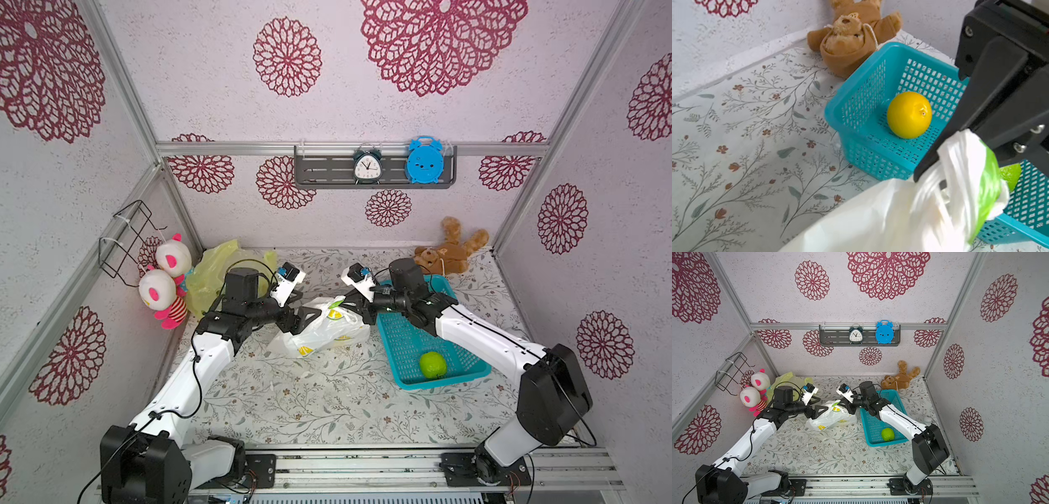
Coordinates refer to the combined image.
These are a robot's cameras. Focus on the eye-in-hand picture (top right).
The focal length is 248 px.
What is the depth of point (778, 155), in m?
0.415
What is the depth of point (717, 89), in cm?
47.5
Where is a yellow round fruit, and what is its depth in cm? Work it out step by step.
Location: (909, 114)
Opposite edges: (887, 115), (932, 115)
Apparent size = 932 - 887 = 45 px
Real size: about 8.2 cm
Distance = focal length * real size / apparent size = 248 * 8.2 / 45 = 45.2 cm
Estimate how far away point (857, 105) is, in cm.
43.0
